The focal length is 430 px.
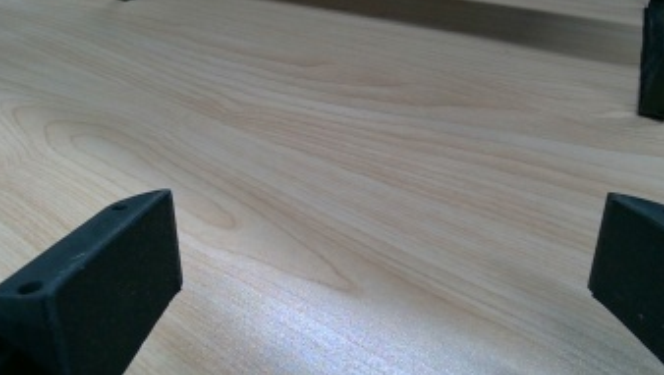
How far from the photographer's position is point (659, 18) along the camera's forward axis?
1.283ft

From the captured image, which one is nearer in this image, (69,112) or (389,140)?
(389,140)

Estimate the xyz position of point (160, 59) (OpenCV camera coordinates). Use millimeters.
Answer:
(-146, -109, 365)

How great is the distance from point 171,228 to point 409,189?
152 mm

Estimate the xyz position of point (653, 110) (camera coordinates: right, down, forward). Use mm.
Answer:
(210, -50, 269)

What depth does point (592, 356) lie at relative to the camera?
0.497 ft

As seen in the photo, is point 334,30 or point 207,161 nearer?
point 207,161

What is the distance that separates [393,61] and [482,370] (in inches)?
10.21

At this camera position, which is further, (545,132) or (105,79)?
(105,79)

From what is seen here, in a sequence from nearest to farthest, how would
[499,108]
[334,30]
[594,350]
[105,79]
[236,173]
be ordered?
[594,350] < [236,173] < [499,108] < [105,79] < [334,30]

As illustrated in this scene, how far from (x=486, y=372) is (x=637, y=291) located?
79 mm

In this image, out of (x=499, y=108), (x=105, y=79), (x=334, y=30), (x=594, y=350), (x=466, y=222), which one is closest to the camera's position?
(x=594, y=350)

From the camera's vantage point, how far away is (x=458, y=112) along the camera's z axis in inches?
11.15

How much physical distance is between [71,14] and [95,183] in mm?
325

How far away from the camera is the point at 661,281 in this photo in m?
0.078

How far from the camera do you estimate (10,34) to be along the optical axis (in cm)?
42.0

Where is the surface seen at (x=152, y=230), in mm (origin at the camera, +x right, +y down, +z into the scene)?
(-35, 8, 84)

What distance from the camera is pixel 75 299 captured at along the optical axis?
0.203 feet

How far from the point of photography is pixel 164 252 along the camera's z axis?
0.089m

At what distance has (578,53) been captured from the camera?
350mm

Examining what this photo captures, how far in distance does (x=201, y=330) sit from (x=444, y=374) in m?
0.092

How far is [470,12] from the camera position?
1.434 ft

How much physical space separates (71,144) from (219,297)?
163 mm
